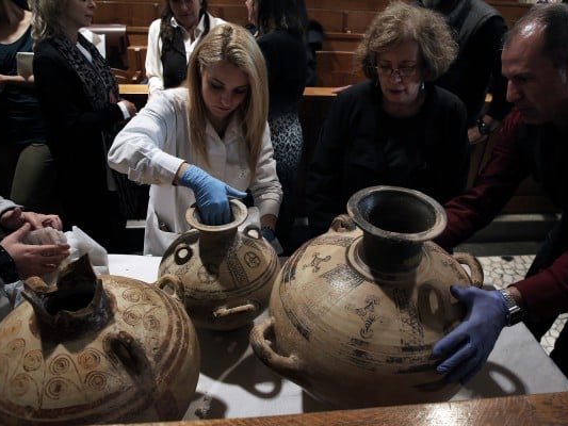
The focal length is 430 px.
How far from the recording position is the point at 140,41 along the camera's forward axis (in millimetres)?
3799

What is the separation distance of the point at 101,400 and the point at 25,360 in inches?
6.6

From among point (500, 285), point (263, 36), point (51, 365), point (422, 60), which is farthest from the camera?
point (500, 285)

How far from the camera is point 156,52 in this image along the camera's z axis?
247cm

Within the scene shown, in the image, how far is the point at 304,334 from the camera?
3.17ft

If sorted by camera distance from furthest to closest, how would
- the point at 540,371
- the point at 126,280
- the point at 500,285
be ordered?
the point at 500,285 > the point at 540,371 > the point at 126,280

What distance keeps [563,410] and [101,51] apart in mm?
2673

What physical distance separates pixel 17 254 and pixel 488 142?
2884mm

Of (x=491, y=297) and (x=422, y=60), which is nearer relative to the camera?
(x=491, y=297)

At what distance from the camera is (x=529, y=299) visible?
1.18 meters

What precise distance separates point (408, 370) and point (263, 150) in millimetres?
1109

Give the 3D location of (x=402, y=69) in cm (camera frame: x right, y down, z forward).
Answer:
(42, -50, 151)

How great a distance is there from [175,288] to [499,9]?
4.78m

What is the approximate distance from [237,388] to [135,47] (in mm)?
3283

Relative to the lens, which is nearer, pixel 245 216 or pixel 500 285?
pixel 245 216

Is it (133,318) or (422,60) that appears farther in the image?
(422,60)

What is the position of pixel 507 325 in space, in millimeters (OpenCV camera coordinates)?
(599, 301, 1143)

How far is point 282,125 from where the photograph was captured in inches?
85.3

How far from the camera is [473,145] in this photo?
267 centimetres

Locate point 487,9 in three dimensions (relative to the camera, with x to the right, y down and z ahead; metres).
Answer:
(0.99, -0.99, 2.07)

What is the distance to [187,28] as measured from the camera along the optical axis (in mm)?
2389

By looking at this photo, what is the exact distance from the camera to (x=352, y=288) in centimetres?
96

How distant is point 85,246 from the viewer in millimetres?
1485
